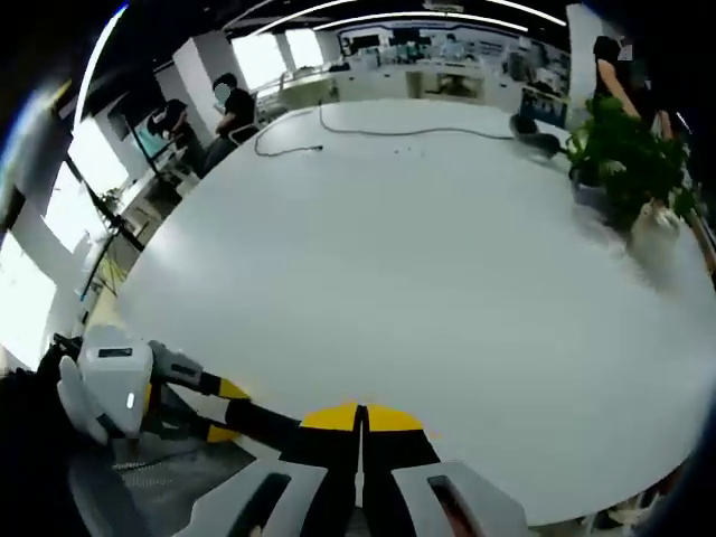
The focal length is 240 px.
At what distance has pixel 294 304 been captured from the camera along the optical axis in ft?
0.93

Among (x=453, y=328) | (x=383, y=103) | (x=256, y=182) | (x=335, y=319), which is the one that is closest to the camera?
(x=453, y=328)

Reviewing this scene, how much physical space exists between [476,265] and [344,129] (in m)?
0.59

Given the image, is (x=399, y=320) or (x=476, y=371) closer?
(x=476, y=371)

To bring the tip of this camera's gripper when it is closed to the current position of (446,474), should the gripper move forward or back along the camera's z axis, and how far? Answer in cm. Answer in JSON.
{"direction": "back", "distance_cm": 7.9}

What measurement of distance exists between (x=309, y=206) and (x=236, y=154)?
1.947 ft

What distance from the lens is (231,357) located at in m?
0.26

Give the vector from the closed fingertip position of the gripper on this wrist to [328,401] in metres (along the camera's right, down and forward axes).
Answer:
(-0.041, 0.056, 0.088)

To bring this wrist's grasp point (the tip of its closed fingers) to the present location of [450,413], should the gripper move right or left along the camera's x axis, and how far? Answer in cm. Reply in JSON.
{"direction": "right", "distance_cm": 7.5}

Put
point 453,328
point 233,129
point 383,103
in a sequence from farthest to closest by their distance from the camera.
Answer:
1. point 233,129
2. point 383,103
3. point 453,328

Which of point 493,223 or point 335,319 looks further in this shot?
point 493,223

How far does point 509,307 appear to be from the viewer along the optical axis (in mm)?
230

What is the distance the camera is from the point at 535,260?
0.25m

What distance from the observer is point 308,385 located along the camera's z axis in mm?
228

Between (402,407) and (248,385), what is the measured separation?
172 millimetres

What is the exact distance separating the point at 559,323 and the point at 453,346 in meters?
0.14

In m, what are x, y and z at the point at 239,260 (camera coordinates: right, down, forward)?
(-0.193, -0.048, 0.350)

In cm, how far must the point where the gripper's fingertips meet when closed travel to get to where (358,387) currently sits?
10.0

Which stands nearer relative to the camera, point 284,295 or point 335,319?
point 335,319

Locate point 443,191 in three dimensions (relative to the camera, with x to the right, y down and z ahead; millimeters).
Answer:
(141, -163, 352)

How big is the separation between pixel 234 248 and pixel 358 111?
2.337 feet

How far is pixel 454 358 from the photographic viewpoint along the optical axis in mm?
215

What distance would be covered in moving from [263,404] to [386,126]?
70.0cm

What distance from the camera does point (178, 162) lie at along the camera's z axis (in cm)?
141.1

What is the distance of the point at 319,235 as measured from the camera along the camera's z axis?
34.2 cm

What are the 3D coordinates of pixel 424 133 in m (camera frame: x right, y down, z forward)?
(0.170, -0.403, 0.496)

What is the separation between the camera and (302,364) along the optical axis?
0.24 m
